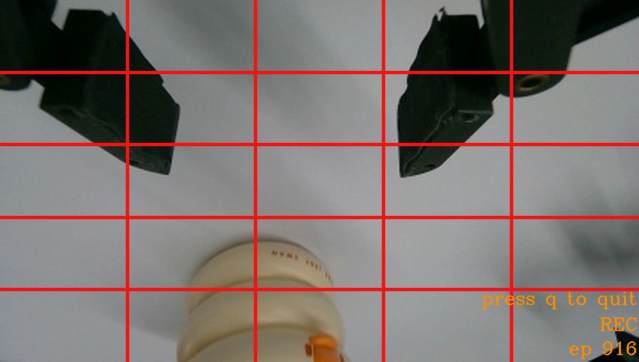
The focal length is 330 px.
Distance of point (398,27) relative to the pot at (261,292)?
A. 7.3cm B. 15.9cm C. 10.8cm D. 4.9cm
B.
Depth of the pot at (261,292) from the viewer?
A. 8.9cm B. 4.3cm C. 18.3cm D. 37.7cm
C.
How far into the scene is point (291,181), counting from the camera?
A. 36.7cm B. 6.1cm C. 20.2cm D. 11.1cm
C.
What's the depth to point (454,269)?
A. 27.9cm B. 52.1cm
A.
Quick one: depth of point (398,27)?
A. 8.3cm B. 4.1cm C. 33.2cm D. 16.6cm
D.
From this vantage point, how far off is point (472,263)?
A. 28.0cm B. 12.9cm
A.
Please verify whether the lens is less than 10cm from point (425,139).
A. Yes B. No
A.
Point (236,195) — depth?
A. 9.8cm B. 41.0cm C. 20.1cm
C.
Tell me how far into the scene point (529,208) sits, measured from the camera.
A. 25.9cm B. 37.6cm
A.
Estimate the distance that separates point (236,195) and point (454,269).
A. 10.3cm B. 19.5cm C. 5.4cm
B.
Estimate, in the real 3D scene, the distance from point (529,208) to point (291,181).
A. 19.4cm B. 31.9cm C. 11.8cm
A.
